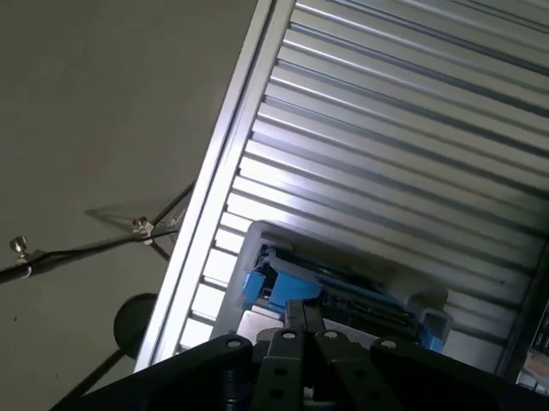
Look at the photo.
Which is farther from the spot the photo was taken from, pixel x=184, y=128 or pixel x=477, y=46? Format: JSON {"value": "pixel x=184, y=128"}
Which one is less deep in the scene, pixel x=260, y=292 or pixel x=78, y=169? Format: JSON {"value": "pixel x=260, y=292"}
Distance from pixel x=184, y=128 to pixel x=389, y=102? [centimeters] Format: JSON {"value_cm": 94.2}
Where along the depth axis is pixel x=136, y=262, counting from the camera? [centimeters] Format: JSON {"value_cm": 118.4}
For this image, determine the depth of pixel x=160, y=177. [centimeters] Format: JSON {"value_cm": 116.5}
